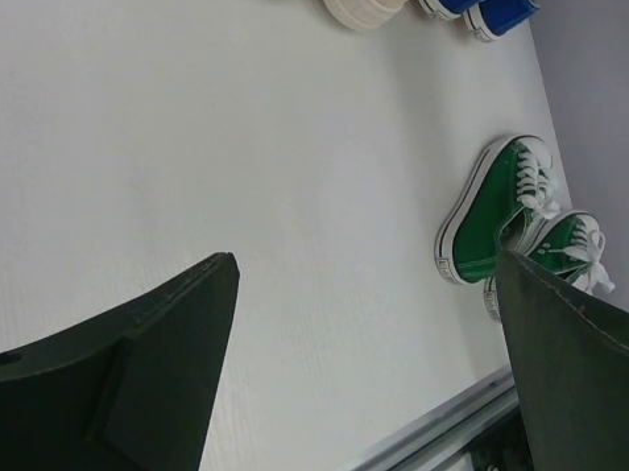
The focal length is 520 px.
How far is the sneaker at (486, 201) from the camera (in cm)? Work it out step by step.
True size ≈ 9.4 cm
Edge pixels: (467, 181), (521, 239)
Size in the image = √((521 - 467)² + (239 - 181)²) = 79 px
Depth = focal length · true size / size in the image = 520 · 9.4 / 79 = 61.9 cm
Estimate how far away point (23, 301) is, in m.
0.305
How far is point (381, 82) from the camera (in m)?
0.551
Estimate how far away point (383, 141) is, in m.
0.536
